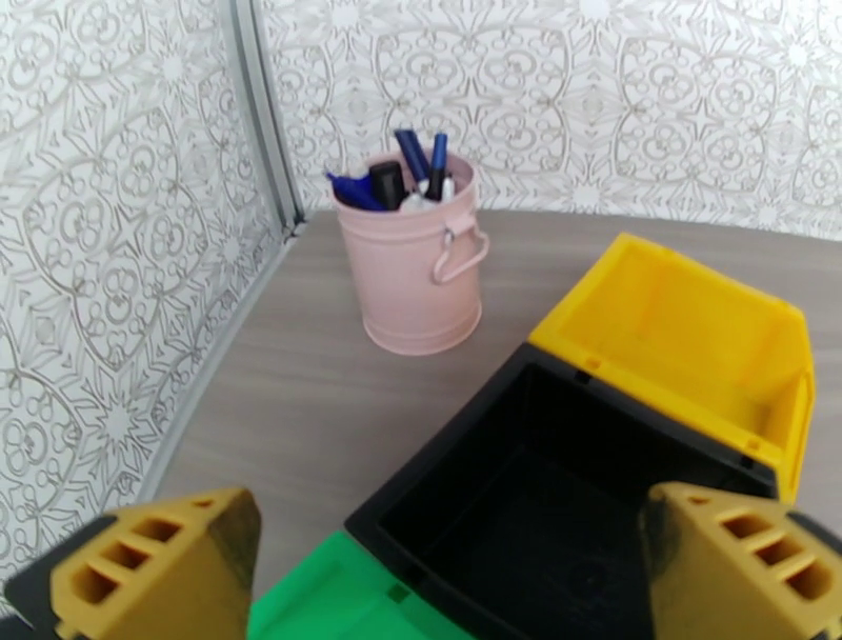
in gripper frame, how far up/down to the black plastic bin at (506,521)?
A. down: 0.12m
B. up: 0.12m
A.
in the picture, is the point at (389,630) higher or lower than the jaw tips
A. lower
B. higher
A.
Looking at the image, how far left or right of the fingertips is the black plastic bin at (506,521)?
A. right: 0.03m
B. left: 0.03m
A.
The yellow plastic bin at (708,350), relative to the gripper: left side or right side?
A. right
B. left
A.
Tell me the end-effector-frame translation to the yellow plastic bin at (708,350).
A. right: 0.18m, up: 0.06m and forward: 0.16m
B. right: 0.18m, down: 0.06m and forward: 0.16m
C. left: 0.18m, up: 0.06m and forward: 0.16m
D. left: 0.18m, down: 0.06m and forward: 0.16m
B.
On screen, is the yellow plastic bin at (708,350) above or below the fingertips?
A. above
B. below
A.
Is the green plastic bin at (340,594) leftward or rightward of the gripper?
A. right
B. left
B.
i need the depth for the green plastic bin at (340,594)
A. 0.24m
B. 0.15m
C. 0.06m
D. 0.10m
B.
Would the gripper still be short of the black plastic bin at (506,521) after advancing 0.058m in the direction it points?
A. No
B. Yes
B.
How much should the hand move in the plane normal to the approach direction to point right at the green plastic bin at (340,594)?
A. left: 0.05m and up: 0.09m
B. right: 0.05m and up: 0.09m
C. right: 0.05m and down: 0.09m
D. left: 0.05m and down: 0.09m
D.
